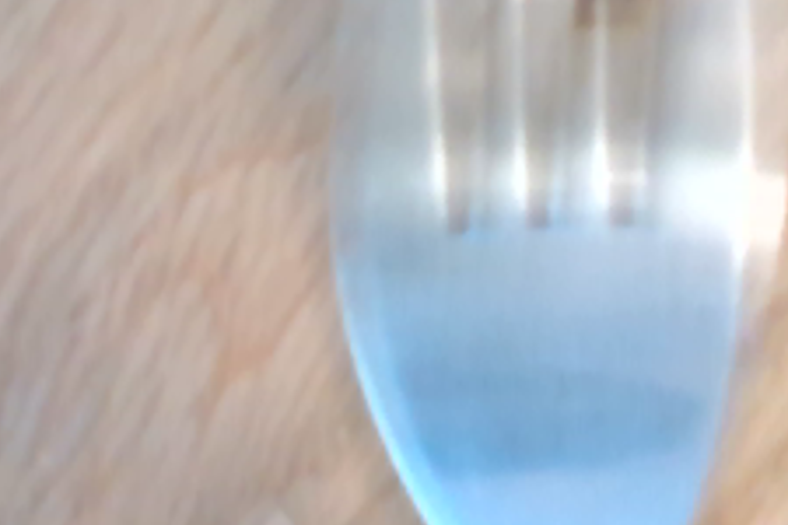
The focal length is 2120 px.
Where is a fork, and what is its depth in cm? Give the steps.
Location: (579, 281)
Endpoints: (333, 252), (766, 281)
Size in the image = √((766 − 333)² + (281 − 252)²) = 434 px
Actual size ≈ 3.0 cm
Depth = focal length × actual size / size in the image = 2120 × 3.0 / 434 = 14.7 cm
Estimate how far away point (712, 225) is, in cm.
14.5
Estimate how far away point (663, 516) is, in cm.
14.1
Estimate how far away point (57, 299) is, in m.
0.148
